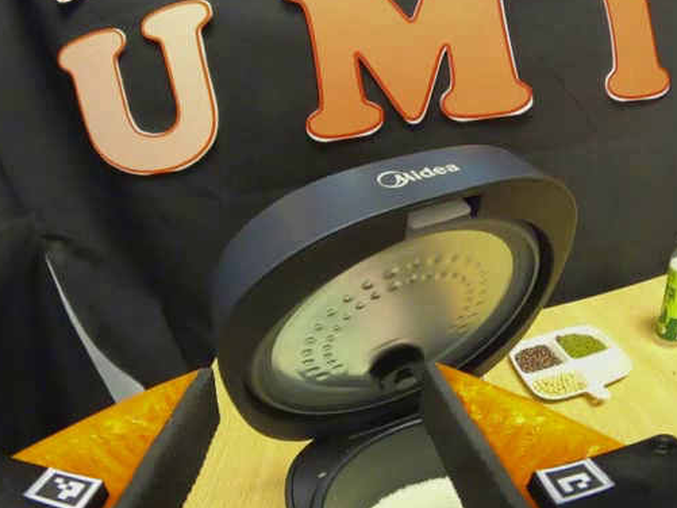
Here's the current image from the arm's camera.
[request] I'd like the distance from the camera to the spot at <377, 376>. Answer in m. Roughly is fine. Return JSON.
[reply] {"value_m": 0.29}
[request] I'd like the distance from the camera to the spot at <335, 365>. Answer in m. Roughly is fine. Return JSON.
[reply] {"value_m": 0.27}
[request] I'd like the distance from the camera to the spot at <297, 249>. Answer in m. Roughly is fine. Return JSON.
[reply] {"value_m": 0.16}
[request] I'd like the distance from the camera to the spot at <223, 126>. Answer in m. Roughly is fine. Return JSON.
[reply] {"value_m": 0.63}
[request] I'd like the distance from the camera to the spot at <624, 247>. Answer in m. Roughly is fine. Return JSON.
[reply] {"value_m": 0.66}
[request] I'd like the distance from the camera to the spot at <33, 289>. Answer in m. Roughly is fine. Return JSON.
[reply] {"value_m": 0.73}
